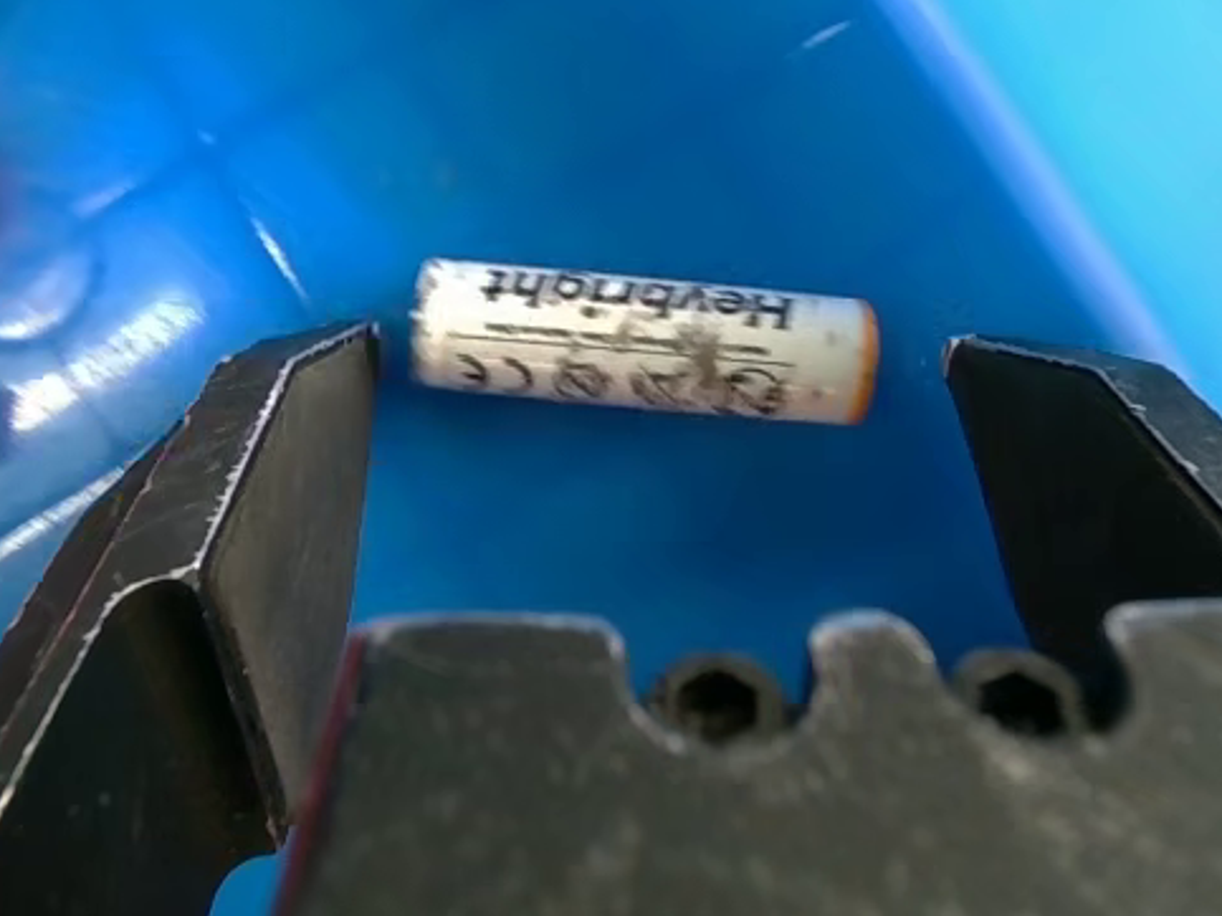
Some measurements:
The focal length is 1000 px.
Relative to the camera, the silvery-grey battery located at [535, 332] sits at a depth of 4.0 inches.
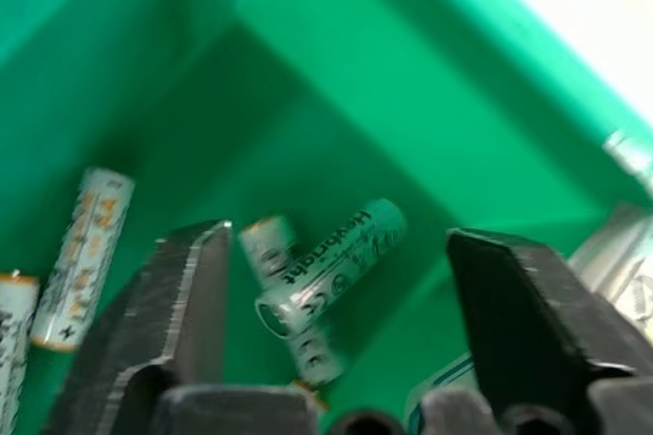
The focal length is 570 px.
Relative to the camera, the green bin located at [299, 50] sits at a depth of 8.2 inches.
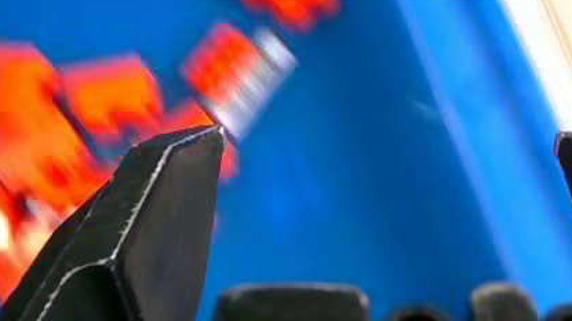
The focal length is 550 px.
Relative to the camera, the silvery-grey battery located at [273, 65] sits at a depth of 9.6 inches.
